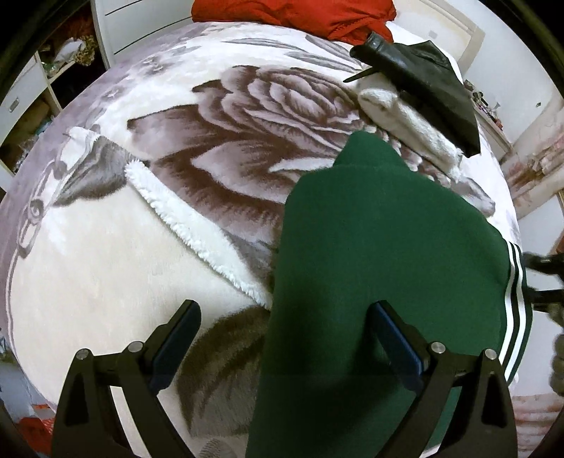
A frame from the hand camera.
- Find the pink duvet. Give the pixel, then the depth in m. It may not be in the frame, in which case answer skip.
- skip
